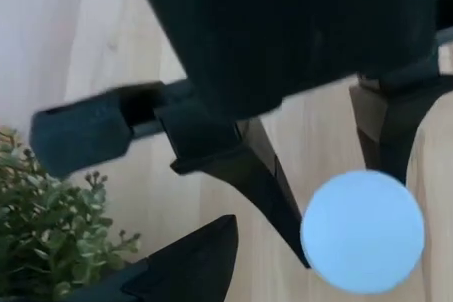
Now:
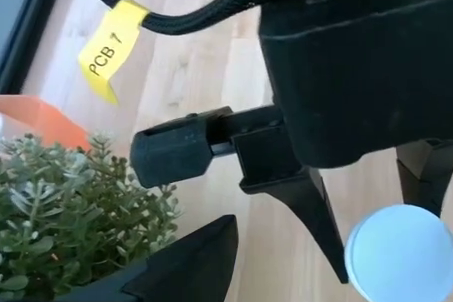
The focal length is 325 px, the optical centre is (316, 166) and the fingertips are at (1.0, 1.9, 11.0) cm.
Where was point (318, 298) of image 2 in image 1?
[280, 288]
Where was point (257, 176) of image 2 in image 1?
[190, 154]
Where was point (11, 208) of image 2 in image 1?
out of view
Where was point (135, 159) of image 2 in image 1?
[35, 143]
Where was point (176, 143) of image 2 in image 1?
[85, 121]
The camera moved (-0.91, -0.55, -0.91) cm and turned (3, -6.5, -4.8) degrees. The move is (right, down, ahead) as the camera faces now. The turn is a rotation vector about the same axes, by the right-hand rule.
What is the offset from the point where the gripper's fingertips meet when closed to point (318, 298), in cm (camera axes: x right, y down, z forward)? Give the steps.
Same point in image 1: (280, 288)
Lens distortion: small, but the parallax is too slight for a reliable depth
Estimated depth ≈ 27.3 cm
Right of the camera = (x - centre x) · depth / focal length = (318 - 316) · 27.3 / 325 = 0.2 cm
Down from the camera = (y - centre y) · depth / focal length = (298 - 166) · 27.3 / 325 = 11.1 cm
From the fingertips = (right, down, depth) - fingertips = (0.2, 11.1, 27.3) - (1.0, 1.9, 11.0) = (-0.8, 9.2, 16.3) cm
Between the fingers? no
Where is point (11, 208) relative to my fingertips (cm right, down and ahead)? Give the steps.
Same point in image 1: out of view, so can't triangulate
Estimated depth ≈ 13.4 cm
Right of the camera ≈ -12.8 cm
Down from the camera ≈ 1.7 cm
From the fingertips = (right, down, depth) - fingertips = (-12.8, 1.7, 13.4) - (1.0, 1.9, 11.0) = (-13.8, -0.2, 2.4) cm
Between the fingers? no
